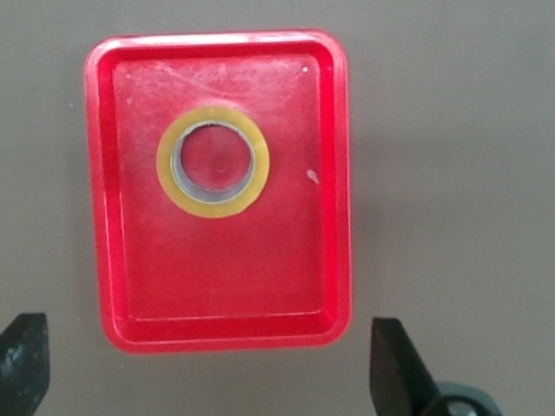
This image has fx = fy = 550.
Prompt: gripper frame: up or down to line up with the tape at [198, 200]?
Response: Down.

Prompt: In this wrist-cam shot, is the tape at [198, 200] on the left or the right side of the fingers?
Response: Left.

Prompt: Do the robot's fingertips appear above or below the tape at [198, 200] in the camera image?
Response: Below.

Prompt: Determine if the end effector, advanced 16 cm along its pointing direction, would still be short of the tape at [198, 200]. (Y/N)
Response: Y.

